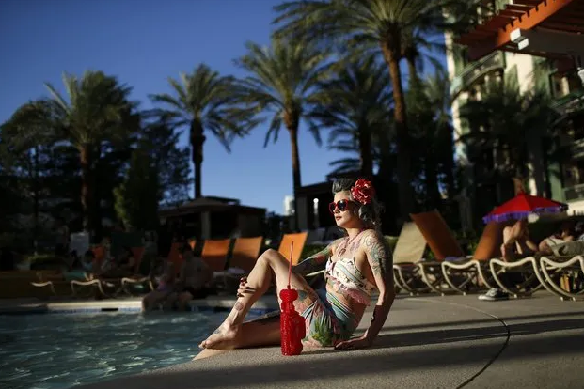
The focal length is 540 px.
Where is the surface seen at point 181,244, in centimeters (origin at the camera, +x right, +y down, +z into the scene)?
(-200, 91, 974)

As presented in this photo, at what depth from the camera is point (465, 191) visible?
31618mm

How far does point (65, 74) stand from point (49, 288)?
1847 centimetres

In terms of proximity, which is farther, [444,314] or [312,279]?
[312,279]

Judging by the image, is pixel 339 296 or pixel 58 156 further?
pixel 58 156

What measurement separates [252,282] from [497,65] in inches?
1185

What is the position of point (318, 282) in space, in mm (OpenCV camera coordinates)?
(445, 1484, 9034)

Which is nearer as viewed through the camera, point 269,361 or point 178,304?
point 269,361

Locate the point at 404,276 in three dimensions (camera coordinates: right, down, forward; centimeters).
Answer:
(194, 141, 918)

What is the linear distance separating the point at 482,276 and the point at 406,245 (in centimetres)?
327

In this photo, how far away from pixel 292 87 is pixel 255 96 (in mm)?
1739

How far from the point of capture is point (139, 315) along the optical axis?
8822 millimetres

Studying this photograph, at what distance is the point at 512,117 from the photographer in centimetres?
2550

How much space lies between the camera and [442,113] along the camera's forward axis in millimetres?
33148

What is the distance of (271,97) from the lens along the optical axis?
81.9 ft

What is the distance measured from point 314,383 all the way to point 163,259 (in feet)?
29.9

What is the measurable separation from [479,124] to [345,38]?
10938mm

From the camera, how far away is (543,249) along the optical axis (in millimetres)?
7433

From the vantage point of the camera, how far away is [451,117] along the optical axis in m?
33.7

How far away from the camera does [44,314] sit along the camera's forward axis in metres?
9.67

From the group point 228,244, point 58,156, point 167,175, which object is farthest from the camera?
point 167,175

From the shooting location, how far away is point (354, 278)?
310 cm

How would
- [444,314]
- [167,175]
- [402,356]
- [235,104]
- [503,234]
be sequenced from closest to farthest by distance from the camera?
[402,356] < [444,314] < [503,234] < [235,104] < [167,175]
